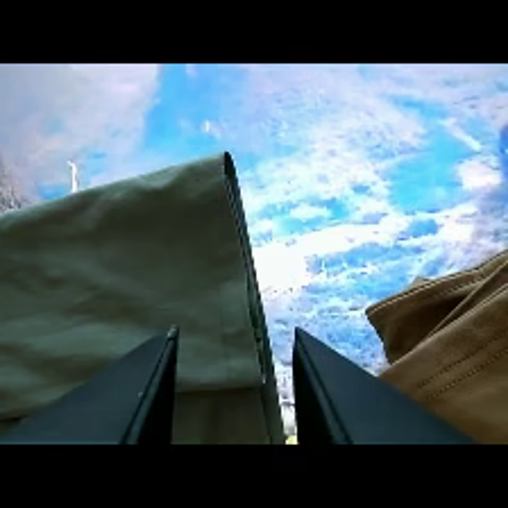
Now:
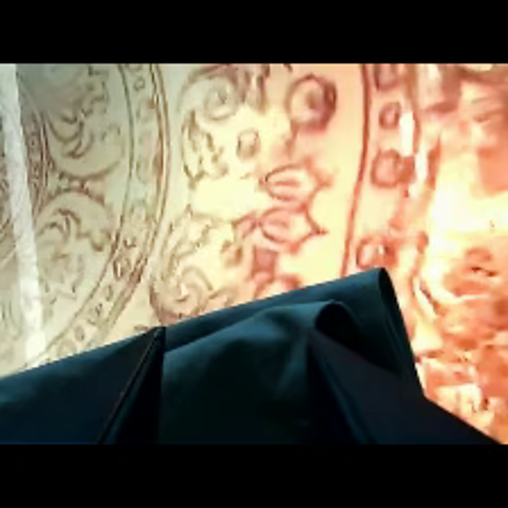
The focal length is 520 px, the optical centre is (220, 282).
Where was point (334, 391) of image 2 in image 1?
on the gripper
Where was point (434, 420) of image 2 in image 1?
on the gripper
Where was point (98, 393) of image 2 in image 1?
on the gripper
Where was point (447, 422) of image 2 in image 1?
on the gripper
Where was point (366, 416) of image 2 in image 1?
on the gripper
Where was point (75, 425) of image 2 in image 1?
on the gripper
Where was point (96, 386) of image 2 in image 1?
on the gripper
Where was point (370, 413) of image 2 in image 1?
on the gripper
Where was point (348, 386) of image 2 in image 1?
on the gripper
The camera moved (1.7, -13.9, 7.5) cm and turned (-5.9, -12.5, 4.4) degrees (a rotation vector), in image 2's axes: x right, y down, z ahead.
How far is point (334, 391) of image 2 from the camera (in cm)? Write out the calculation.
Same point in image 1: it moves with the camera, so can't triangulate
Depth by eye ≈ 13.4 cm
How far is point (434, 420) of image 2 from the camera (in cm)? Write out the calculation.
Same point in image 1: it moves with the camera, so can't triangulate
Depth by eye ≈ 10.7 cm
